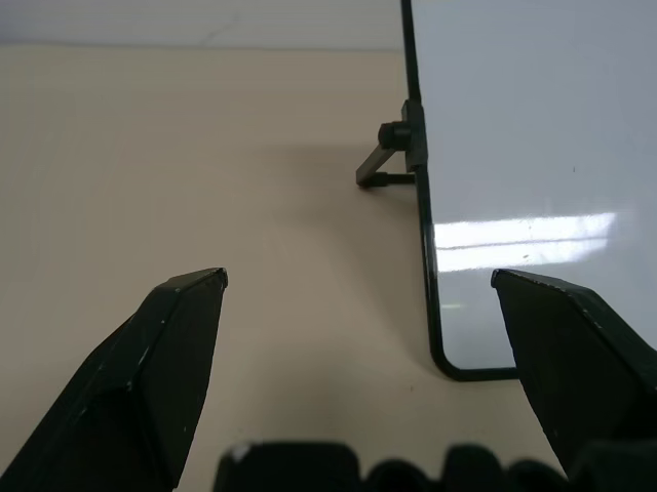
**Question:** please estimate depth for the point at [332, 269]
In cm, please.
**Answer:** 22.0

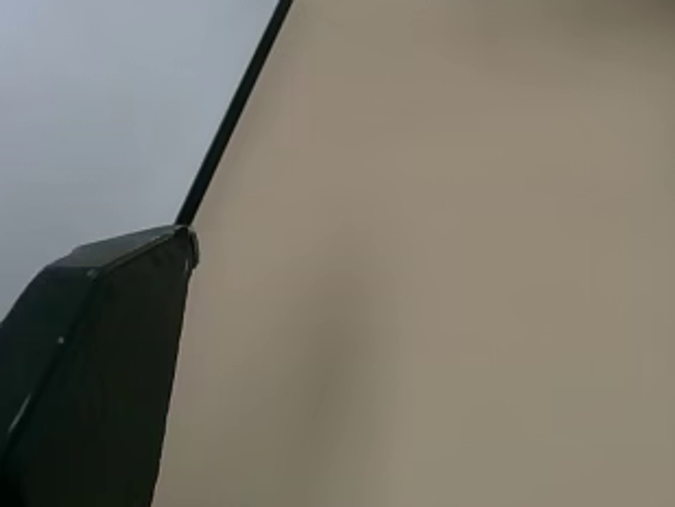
**Question:** please estimate depth for the point at [132, 328]
In cm, please.
**Answer:** 8.4

